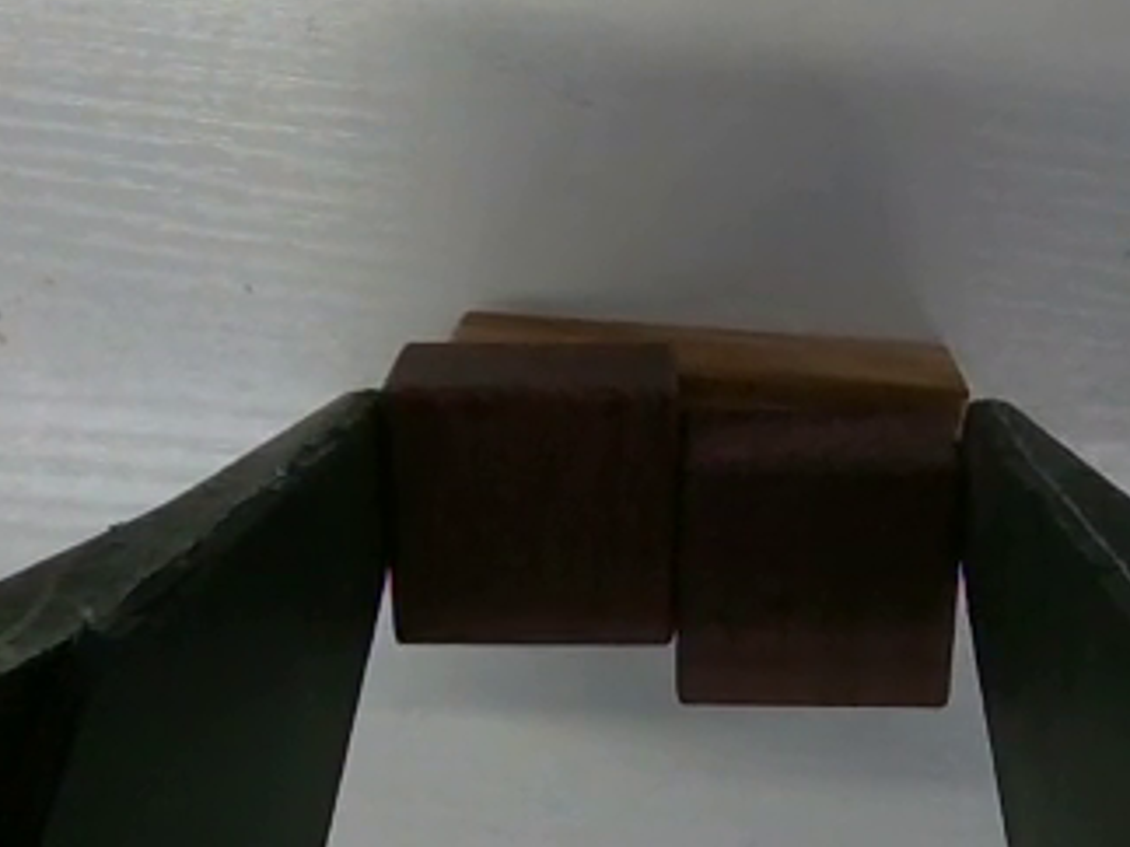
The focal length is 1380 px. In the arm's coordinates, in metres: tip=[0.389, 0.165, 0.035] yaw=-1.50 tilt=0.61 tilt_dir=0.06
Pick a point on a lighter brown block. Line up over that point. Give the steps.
Lighter brown block: at (715, 358)
Where the gripper would land: (673, 432)
Gap right in the image ≈ 0.004 m
Gap up in the image ≈ 0.006 m
Image right, in the arm's axes = (cos(yaw), sin(yaw)) = (cos(-1.50), sin(-1.50)) = (0.071, -0.997)
Image up, in the arm's axes = (-sin(yaw), cos(yaw)) = (0.997, 0.071)
Move = gap right · image right + gap up · image up = 0.004 · (0.071, -0.997) + 0.006 · (0.997, 0.071) = (0.006, -0.004) m
Target = tip + move = (0.389, 0.165) + (0.006, -0.004) = (0.395, 0.161) m
Distance to move = √(0.006² + (-0.004)²) = 0.007 m
Lined up already (within 0.02 m)? 0.007 < 0.02, so yes
